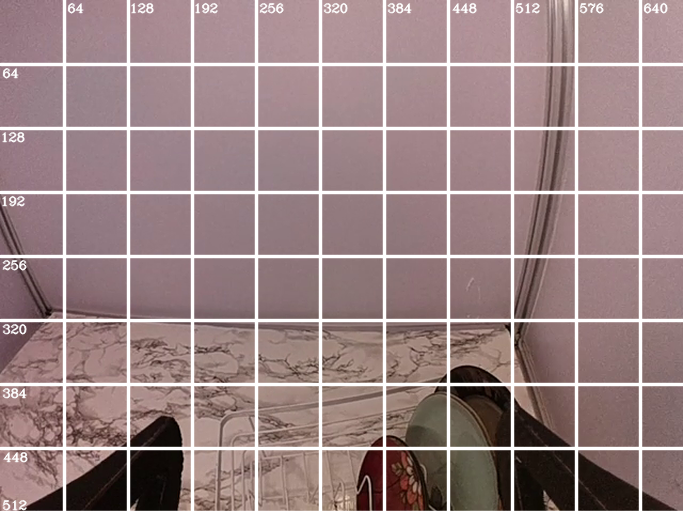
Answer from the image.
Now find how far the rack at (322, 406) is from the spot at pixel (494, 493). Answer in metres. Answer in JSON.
{"result_m": 0.341}

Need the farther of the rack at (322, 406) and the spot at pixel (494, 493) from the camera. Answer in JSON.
{"result": "rack at (322, 406)"}

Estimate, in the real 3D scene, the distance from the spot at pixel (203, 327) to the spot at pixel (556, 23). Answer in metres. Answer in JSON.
{"result_m": 0.831}

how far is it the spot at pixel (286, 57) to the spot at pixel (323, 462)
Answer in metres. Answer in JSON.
{"result_m": 0.574}

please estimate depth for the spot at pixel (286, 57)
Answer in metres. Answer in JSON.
{"result_m": 0.481}

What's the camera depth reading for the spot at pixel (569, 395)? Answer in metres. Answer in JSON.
{"result_m": 0.446}

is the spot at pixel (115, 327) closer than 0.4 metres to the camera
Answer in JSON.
{"result": false}

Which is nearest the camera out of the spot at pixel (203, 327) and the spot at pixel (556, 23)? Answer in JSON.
{"result": "spot at pixel (556, 23)"}

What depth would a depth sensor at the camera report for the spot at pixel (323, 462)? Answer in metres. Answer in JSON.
{"result_m": 0.451}

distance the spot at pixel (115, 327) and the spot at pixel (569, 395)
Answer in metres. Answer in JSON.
{"result_m": 0.901}

